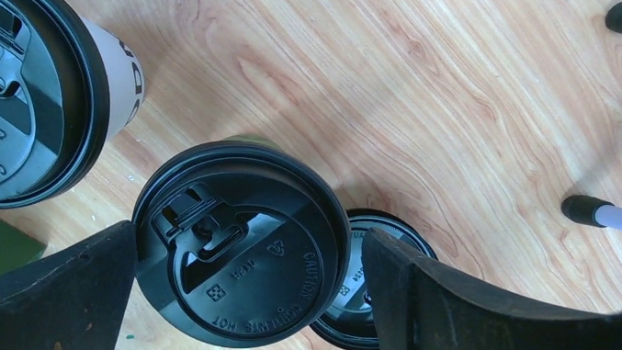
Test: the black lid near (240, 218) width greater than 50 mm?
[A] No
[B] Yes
B
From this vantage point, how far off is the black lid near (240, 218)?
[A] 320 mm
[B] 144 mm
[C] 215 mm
B
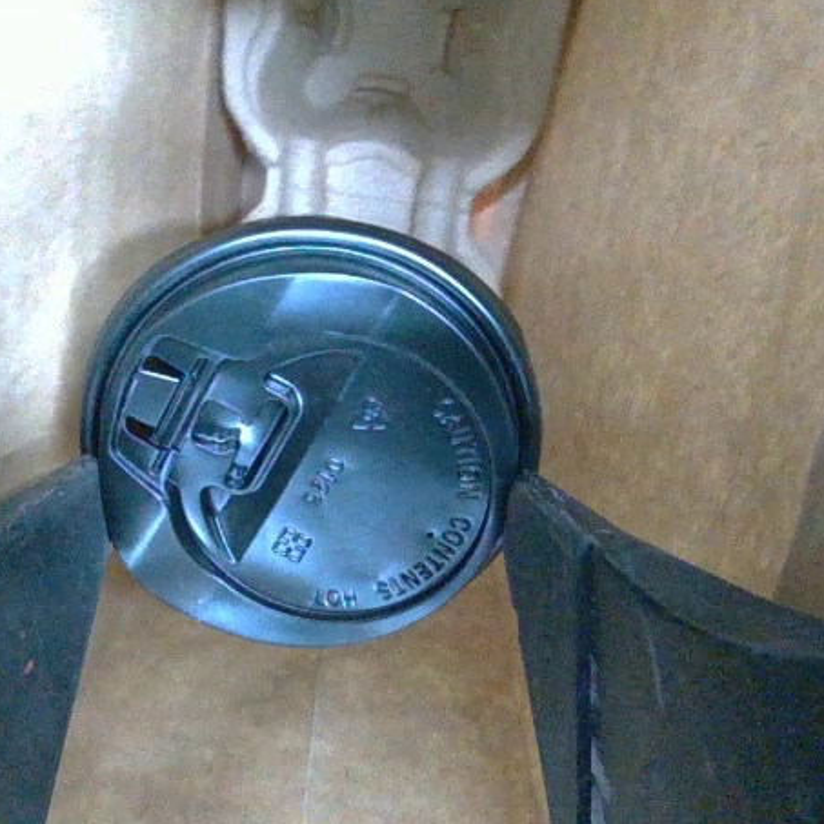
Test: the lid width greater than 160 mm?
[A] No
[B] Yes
A
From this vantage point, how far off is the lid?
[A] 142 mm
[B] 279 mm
A
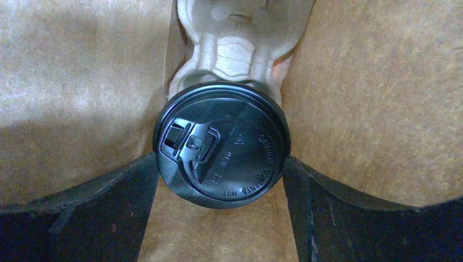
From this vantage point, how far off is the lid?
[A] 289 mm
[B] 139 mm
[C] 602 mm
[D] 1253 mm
B
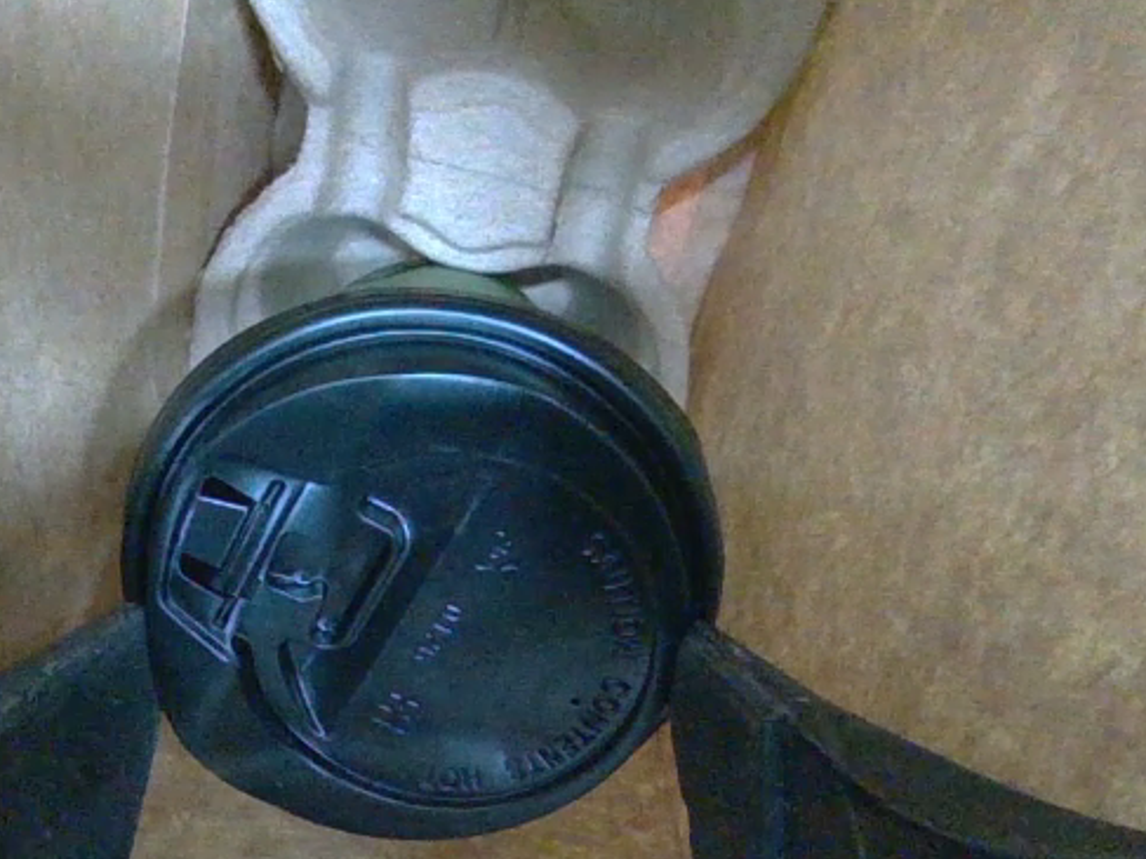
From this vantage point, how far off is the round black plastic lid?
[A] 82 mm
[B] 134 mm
B
